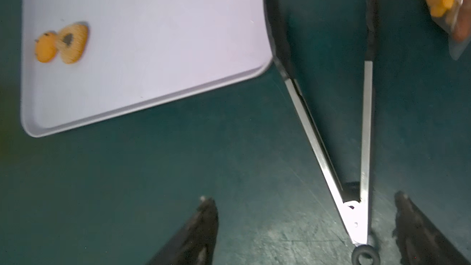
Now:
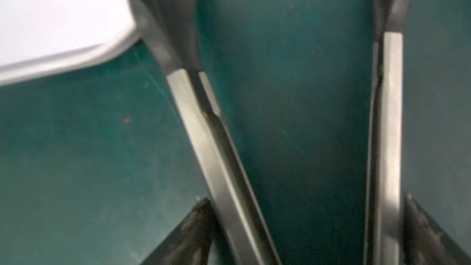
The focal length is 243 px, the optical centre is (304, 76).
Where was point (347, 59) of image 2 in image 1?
[355, 69]
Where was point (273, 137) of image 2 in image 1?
[323, 105]
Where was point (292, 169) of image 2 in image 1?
[332, 118]
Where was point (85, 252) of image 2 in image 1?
[255, 149]
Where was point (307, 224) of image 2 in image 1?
[339, 140]
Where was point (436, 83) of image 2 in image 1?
[398, 79]
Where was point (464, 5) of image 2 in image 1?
[414, 40]
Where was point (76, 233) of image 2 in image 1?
[251, 142]
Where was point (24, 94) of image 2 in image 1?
[227, 90]
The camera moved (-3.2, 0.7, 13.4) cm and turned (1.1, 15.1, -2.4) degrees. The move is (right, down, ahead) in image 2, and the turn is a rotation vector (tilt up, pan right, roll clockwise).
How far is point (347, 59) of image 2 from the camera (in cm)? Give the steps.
Same point in image 1: (355, 69)
Lens distortion: small
Corrected for the turn = (355, 69) rotated by (-1.1, -15.1, 2.4) degrees = (290, 75)
Parallax in x = 290 - 347 = -57 px
Pixels from centre = 290 - 304 = -14 px
Depth = (focal length × move right - pixels from centre × move ahead) / parallax = (243 × (-3.2) - (-14) × 13.4) / (-57) = (-777.6 - (-187.6)) / (-57) = -590 / (-57) = 10.4 cm
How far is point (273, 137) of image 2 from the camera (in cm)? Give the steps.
Same point in image 1: (323, 105)
Lens distortion: small
Corrected for the turn = (323, 105) rotated by (-1.1, -15.1, 2.4) degrees = (257, 110)
Parallax in y = 110 - 137 = -27 px
Pixels from centre = 110 - 76 = 34 px
Depth = (focal length × move down - pixels from centre × move ahead) / parallax = (243 × 0.7 - 34 × 13.4) / (-27) = (170.1 - 455.6) / (-27) = -285.5 / (-27) = 10.6 cm
